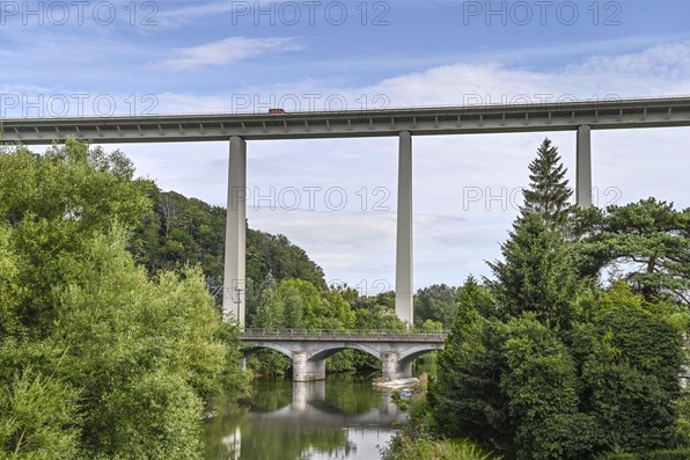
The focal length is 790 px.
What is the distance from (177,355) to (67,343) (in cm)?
388

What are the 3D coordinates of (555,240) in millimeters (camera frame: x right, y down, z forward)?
(6664, 330, 25203)

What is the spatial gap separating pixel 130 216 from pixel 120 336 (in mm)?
3948

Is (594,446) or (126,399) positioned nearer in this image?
(126,399)

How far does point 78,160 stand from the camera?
67.6 feet

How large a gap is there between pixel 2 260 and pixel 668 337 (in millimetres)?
17434

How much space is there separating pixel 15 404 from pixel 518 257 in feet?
48.6

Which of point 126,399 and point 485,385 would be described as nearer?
point 126,399

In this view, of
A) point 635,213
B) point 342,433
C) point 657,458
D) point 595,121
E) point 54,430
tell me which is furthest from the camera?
point 595,121

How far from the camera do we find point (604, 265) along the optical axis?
3269cm

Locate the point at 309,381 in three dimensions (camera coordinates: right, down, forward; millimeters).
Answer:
(-3057, 13132, 68803)

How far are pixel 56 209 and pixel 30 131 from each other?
53140mm

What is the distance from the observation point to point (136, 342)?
18.3 m

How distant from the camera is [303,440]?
38992mm

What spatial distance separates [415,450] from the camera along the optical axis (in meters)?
24.3

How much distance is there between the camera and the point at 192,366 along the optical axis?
34902mm

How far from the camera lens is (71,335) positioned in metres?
17.6

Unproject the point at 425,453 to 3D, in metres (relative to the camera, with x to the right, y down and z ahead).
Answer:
(2.31, 6.42, 22.82)

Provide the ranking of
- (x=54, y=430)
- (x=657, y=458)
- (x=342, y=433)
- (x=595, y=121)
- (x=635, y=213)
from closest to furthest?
(x=54, y=430)
(x=657, y=458)
(x=635, y=213)
(x=342, y=433)
(x=595, y=121)

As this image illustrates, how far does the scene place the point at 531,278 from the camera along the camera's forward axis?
953 inches

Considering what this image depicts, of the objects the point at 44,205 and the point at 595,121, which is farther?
the point at 595,121

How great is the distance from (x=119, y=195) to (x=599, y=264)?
2052 cm

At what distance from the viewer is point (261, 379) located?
7124 cm
